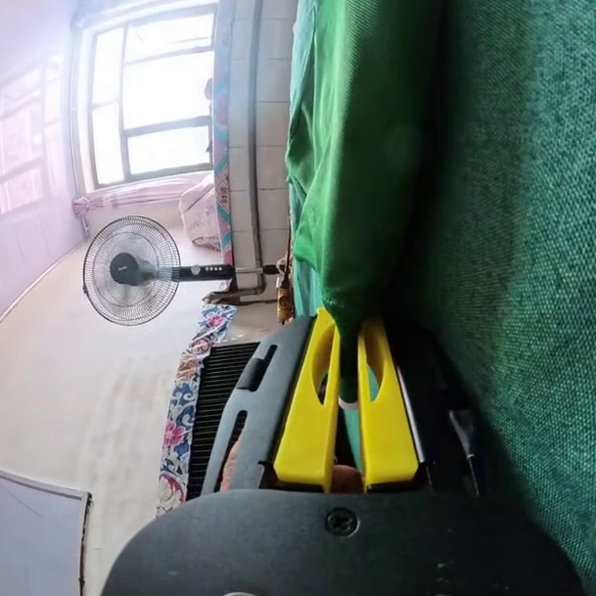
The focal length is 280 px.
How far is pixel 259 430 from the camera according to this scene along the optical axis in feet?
0.233

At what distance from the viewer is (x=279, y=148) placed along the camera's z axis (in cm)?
138.1

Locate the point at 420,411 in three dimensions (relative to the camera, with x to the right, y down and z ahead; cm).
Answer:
(3.4, 3.2, 6.9)

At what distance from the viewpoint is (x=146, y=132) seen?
9.322 feet

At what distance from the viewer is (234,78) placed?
114.9cm

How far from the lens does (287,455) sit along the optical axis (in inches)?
2.55

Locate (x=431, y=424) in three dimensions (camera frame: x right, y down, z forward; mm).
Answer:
(36, 35, 65)

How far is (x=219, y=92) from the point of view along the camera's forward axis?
118.0 cm

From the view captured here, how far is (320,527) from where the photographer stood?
0.140 feet

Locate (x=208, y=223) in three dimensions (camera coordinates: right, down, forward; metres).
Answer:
(-0.850, -0.694, 2.521)

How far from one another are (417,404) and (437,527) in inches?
1.45

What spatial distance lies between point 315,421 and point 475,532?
50 mm

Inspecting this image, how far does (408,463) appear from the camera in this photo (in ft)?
0.190

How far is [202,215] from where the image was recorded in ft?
8.177
